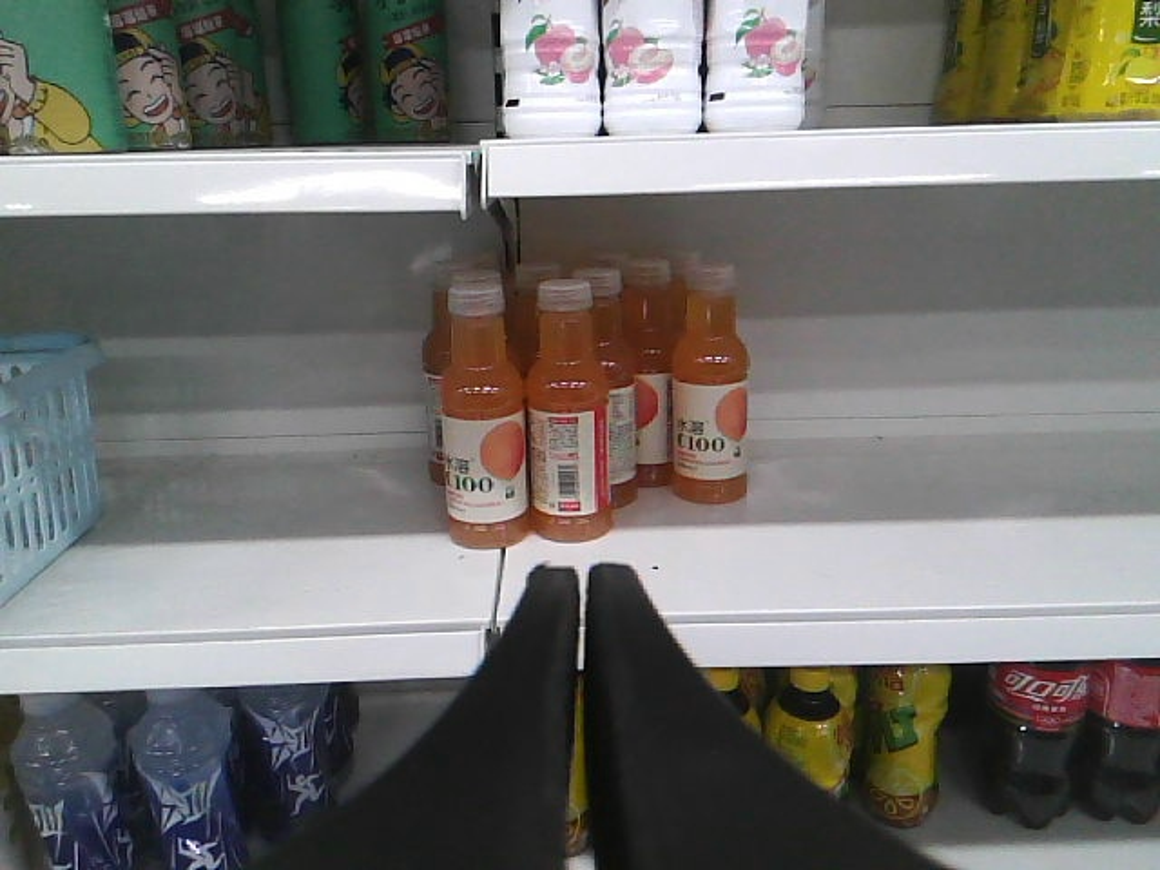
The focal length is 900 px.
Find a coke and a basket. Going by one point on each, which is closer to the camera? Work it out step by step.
Coke: at (1037, 698), depth ≈ 74.7 cm
Basket: at (49, 497), depth ≈ 65.8 cm
Depths: 65.8 < 74.7
Closer to the camera: basket
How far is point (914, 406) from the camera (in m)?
0.893
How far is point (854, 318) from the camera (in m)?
0.869
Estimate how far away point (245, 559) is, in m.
0.675
